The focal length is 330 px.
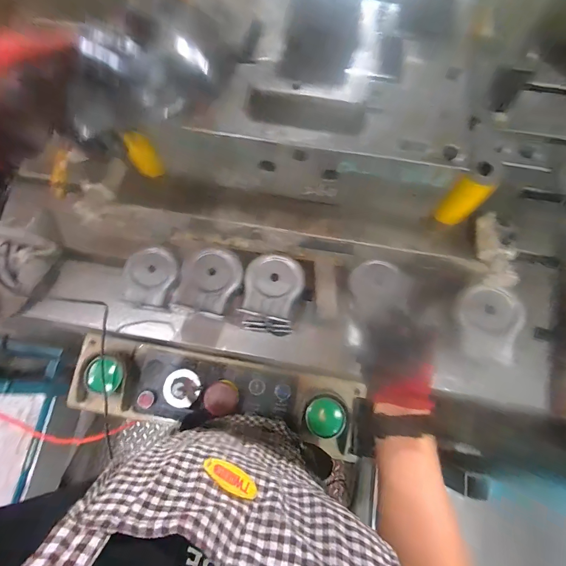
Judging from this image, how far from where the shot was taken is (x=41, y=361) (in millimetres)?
907

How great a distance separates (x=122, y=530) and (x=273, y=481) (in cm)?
12.2

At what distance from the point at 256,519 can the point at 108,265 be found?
533 mm

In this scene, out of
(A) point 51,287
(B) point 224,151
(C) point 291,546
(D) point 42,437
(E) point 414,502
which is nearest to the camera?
(C) point 291,546

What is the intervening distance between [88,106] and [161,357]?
0.449m

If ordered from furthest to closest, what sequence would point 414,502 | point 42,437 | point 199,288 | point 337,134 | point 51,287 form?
1. point 42,437
2. point 51,287
3. point 199,288
4. point 337,134
5. point 414,502

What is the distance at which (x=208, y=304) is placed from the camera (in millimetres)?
512

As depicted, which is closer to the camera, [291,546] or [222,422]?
[291,546]

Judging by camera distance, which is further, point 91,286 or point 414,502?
point 91,286

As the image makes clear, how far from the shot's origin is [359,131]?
1.305 feet

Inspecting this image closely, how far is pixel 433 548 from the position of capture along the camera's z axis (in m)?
0.304

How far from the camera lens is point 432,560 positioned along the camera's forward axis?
0.300 meters

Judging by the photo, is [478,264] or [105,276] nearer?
[478,264]

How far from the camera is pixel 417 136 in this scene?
1.276 ft

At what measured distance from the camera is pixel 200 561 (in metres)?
0.194

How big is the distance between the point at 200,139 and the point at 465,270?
0.410 m

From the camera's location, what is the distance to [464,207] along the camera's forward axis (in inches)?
18.49

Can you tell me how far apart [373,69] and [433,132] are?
0.122 metres

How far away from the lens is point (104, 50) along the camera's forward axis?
22.4cm

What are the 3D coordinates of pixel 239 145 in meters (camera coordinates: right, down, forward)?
(-0.060, -0.183, 0.440)

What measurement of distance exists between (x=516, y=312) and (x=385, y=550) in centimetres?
42.3

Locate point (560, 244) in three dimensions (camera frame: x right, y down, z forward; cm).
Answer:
(51.9, -7.3, 63.2)

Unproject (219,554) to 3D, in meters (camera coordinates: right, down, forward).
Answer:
(-0.040, 0.172, 0.200)
